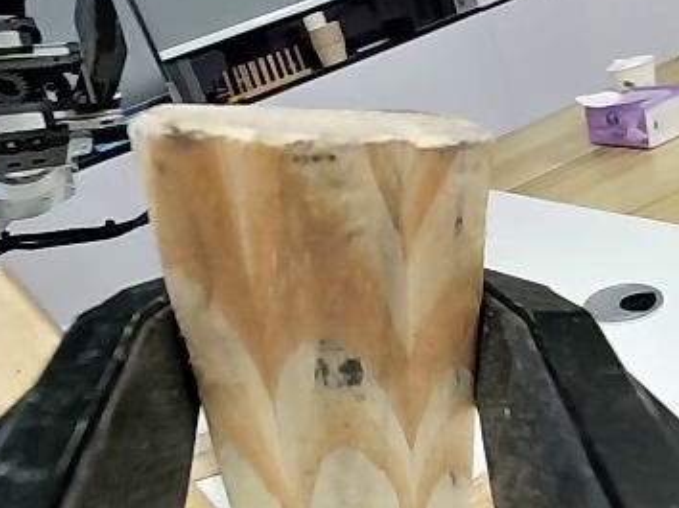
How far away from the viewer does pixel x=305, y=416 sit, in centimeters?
7.9 cm
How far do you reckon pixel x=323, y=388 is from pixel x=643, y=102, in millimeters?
872 mm
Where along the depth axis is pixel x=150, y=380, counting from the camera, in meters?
0.071 m
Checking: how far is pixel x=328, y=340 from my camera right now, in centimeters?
7.4 cm
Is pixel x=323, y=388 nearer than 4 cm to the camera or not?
no
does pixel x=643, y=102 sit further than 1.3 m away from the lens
no
